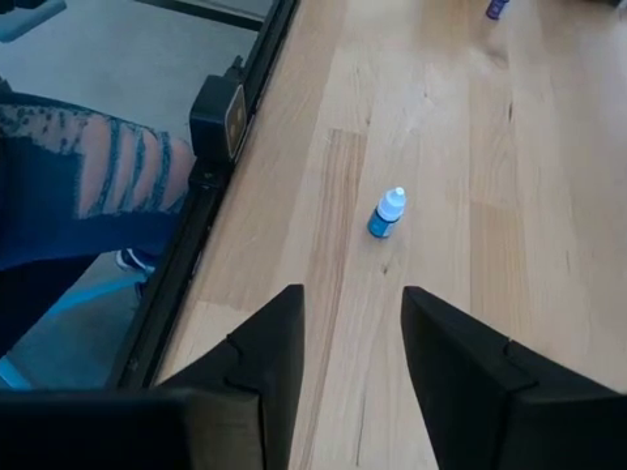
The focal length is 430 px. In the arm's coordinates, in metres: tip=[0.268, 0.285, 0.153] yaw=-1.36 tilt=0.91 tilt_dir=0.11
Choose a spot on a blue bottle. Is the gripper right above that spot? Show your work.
Blue bottle: pixel (388, 213)
Where the gripper would land: (302, 409)
Error right in the image ≈ 0.055 m
Error up in the image ≈ 0.124 m
Image right, in the arm's axes = (cos(yaw), sin(yaw)) = (cos(-1.36), sin(-1.36)) = (0.209, -0.978)
Image up, in the arm's axes = (-sin(yaw), cos(yaw)) = (0.978, 0.209)
Move = error right × image right + error up × image up = 0.055 × (0.209, -0.978) + 0.124 × (0.978, 0.209) = (0.133, -0.028) m
Target = tip + move = (0.268, 0.285) + (0.133, -0.028) = (0.401, 0.257) m
Distance to move = √(0.133² + (-0.028)²) = 0.136 m
Lined up (within 0.02 m)? 0.136 ≥ 0.02, so no
